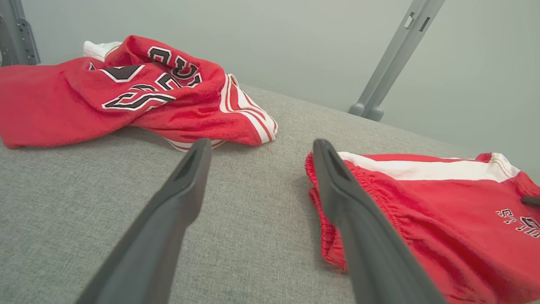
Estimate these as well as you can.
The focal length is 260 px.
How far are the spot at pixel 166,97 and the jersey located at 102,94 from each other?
2.4 inches.
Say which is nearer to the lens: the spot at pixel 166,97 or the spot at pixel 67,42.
The spot at pixel 166,97.
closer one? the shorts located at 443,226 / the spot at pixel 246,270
The spot at pixel 246,270.
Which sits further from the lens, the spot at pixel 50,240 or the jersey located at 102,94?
The jersey located at 102,94.
